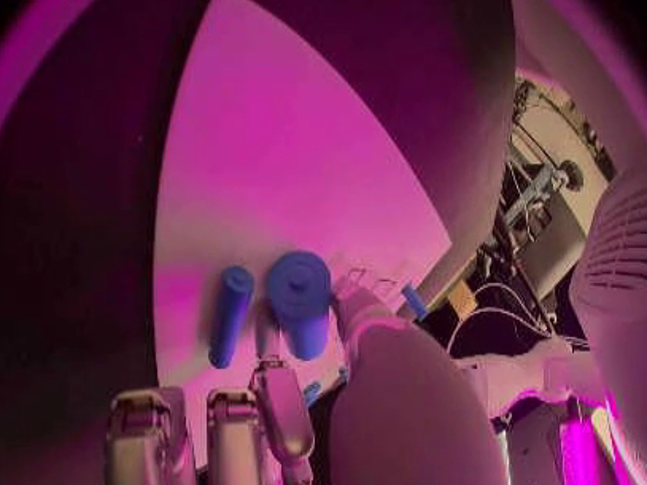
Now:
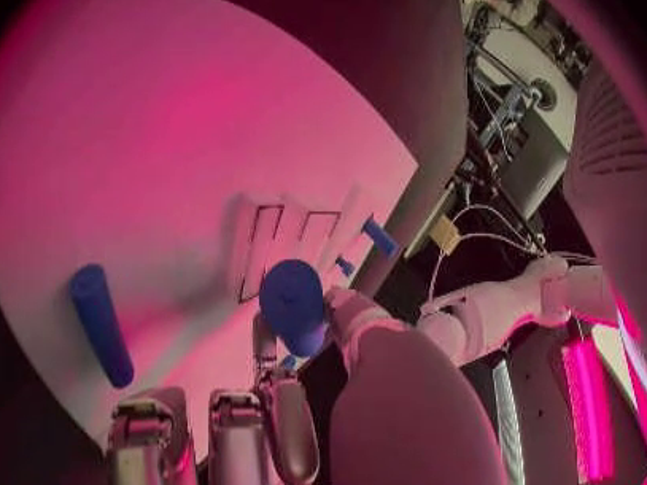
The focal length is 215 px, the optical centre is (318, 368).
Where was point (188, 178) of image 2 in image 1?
[314, 230]
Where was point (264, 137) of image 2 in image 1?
[363, 216]
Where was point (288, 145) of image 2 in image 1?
[374, 224]
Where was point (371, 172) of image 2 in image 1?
[417, 248]
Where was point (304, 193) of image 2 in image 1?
[372, 258]
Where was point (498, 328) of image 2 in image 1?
[502, 398]
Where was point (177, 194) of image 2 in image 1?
[303, 239]
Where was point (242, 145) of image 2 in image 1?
[350, 218]
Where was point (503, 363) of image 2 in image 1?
[503, 434]
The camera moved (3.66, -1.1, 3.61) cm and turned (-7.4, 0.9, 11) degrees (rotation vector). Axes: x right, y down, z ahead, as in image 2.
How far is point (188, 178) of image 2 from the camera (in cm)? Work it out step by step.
Same point in image 1: (314, 230)
Lens distortion: too large to triangulate
Estimated depth ~ 6.6 cm
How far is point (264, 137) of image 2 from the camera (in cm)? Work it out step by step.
Same point in image 1: (363, 216)
Lens distortion: too large to triangulate
Estimated depth ~ 7.9 cm
